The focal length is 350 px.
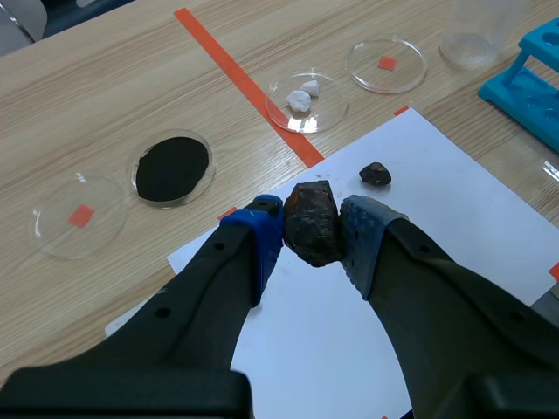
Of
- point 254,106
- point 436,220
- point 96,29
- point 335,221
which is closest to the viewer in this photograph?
point 335,221

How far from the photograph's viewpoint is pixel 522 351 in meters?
0.065

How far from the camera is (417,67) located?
15.87 inches

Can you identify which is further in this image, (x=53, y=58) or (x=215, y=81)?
(x=53, y=58)

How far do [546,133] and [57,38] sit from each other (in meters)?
0.609

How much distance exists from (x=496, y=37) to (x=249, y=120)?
0.950 ft

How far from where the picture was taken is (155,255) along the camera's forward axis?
311mm

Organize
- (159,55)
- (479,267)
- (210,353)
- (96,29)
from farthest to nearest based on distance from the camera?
(96,29) → (159,55) → (479,267) → (210,353)

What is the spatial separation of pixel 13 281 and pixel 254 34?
15.30 inches

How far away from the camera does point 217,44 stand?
0.443m

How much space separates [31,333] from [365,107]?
38.4 centimetres

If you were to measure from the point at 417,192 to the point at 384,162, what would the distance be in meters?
0.044

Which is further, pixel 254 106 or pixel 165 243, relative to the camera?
pixel 254 106

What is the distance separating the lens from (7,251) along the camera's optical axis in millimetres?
321

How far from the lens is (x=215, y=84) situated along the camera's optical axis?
16.07 inches

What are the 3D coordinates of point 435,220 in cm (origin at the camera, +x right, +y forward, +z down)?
(13.9, 31.1, 0.4)

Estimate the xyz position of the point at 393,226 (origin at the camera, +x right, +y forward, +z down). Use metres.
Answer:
(0.036, 0.112, 0.003)

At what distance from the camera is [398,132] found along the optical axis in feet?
1.182

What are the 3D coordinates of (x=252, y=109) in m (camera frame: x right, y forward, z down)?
(-0.034, 0.386, -0.120)

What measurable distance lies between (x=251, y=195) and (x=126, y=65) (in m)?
0.260

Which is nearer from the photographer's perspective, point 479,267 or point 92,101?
point 479,267

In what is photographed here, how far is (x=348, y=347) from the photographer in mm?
265

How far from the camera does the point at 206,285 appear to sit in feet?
0.285
